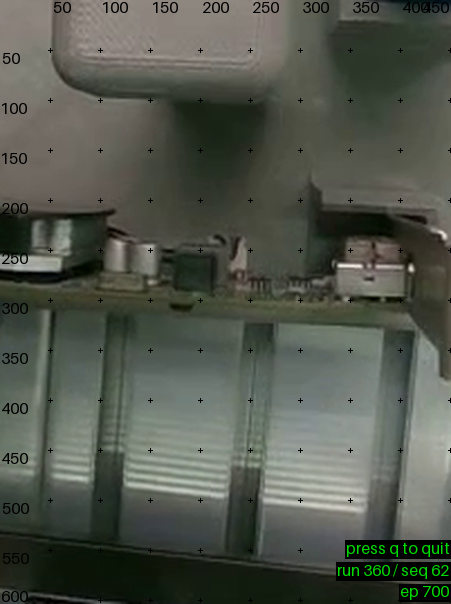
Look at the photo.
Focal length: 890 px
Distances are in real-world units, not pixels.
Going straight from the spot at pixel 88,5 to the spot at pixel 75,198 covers 147mm.
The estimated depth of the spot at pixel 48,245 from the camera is 175mm.
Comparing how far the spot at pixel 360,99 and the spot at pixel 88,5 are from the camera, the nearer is the spot at pixel 88,5.
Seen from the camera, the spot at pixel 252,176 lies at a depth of 244mm.
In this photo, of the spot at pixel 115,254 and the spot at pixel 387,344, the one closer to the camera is the spot at pixel 115,254.
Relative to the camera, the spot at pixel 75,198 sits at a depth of 247mm.
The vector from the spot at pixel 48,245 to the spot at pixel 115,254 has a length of 15mm.
